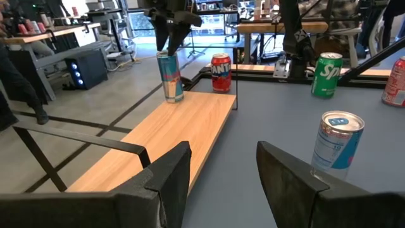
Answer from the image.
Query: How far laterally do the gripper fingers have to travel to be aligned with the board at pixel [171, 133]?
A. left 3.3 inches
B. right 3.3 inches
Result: A
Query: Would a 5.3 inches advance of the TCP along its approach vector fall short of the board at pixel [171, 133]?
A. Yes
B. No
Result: A
